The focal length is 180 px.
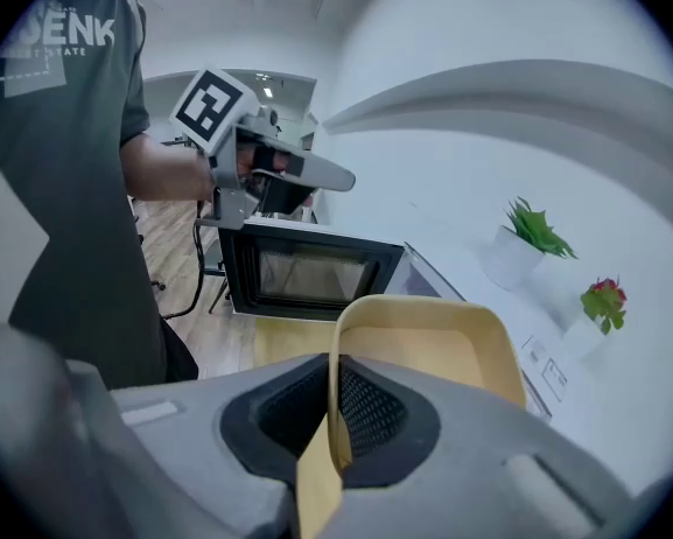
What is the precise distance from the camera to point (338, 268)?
13.87 inches

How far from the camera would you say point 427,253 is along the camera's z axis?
0.314 meters

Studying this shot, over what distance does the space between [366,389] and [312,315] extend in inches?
14.67

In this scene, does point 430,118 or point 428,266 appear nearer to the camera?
point 428,266

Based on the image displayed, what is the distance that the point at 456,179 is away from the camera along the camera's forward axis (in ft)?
1.723

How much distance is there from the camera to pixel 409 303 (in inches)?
5.43

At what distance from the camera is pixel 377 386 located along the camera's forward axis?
0.071 metres

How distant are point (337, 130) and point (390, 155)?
1.436 m

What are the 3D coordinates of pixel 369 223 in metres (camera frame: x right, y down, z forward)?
(0.221, -0.314, 1.164)

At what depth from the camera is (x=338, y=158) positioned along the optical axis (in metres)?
1.792

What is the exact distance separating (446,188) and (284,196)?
2.120 ft

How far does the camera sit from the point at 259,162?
0.152 meters

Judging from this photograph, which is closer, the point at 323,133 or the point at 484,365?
the point at 484,365

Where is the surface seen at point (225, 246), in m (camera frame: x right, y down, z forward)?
(-0.204, -0.042, 0.293)

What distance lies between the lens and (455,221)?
54.6cm

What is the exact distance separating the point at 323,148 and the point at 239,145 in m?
2.749

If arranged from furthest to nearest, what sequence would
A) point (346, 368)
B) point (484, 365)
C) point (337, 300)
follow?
point (337, 300) > point (484, 365) > point (346, 368)

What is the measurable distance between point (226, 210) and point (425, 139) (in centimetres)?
87.9

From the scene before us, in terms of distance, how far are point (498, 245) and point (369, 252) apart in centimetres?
26.0

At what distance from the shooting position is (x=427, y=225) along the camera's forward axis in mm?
680

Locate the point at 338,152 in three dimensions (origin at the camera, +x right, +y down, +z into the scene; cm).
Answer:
(2.2, -133.5, 179.5)

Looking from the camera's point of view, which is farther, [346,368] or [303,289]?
[303,289]

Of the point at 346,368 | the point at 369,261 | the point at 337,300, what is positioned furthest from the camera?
the point at 337,300
